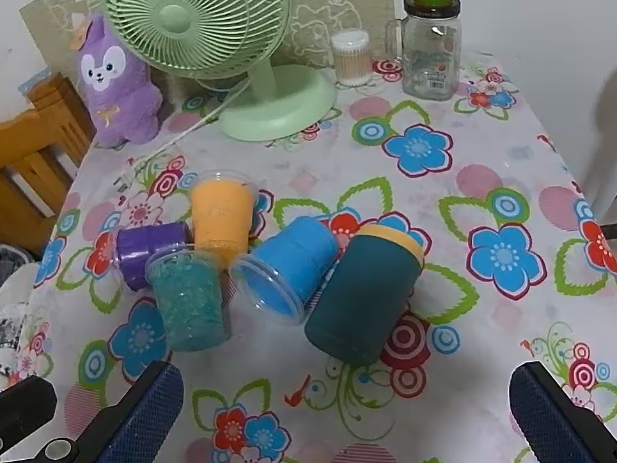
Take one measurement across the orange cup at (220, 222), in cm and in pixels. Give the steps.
Physical span ≈ 6.1 cm
Edge pixels: (191, 218), (251, 227)
Span in pixels = √((251 - 191)² + (227 - 218)²) = 61 px
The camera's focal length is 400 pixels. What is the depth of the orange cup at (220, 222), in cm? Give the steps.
Depth = focal length × physical span / span in pixels = 400 × 6.1 / 61 = 40.0 cm
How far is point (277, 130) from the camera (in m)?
0.499
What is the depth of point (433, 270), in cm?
36.5
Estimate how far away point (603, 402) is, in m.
0.269
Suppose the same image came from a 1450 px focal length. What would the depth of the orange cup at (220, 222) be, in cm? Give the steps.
Depth = focal length × physical span / span in pixels = 1450 × 6.1 / 61 = 145.0 cm
